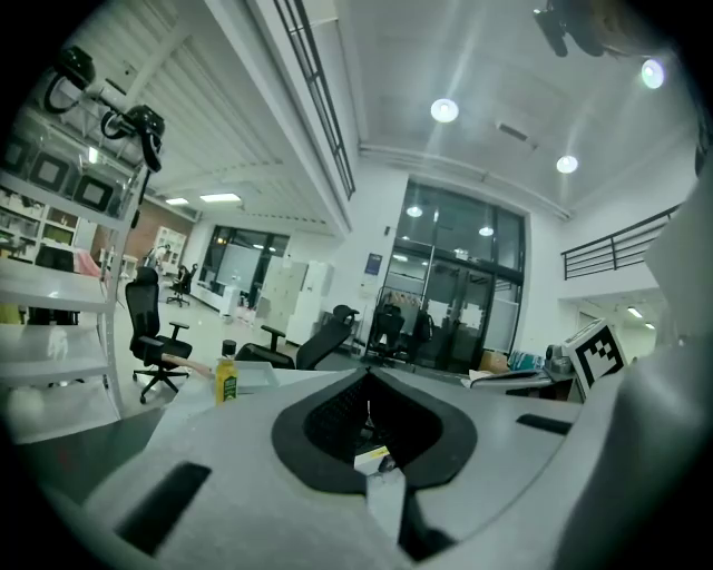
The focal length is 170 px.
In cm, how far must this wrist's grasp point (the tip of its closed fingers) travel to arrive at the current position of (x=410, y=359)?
370.2

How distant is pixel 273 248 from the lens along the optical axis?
410.4 centimetres

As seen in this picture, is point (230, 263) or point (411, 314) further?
point (230, 263)

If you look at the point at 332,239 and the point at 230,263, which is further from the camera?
the point at 230,263

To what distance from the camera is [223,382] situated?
28.3 centimetres

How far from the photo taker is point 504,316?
3.412m

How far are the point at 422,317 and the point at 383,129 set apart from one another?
4.324 meters

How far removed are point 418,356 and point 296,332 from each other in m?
2.550

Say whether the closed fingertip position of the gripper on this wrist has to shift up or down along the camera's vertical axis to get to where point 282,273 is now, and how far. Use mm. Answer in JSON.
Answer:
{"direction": "up", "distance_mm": 313}

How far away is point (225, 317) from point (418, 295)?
4454 millimetres

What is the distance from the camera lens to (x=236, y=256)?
415.7cm

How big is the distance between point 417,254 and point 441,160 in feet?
7.760

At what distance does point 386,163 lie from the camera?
3.803 meters

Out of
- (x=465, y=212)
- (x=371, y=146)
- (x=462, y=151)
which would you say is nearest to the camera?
(x=462, y=151)

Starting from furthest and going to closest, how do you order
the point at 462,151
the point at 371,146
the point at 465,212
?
1. the point at 465,212
2. the point at 371,146
3. the point at 462,151

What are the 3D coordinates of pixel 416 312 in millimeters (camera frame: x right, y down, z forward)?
(1127, 566, 3501)

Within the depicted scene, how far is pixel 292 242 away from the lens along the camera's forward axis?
147.10 inches

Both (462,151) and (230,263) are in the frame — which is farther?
(230,263)

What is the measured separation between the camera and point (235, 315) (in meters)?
3.568

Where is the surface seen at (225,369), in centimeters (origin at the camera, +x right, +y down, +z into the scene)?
(-31.1, 18.8, 29.6)

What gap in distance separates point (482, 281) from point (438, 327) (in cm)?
158.7

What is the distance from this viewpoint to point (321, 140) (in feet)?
4.953

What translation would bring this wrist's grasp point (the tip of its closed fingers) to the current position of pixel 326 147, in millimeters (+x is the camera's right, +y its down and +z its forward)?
(-444, -1712, 1550)

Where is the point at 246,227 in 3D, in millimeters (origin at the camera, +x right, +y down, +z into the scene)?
(-3234, -1622, 4002)

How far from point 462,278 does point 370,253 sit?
86.90 inches

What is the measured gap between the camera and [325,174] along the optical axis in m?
1.996

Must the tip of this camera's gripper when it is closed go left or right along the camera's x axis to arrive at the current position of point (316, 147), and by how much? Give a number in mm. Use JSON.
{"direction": "left", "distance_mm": 532}
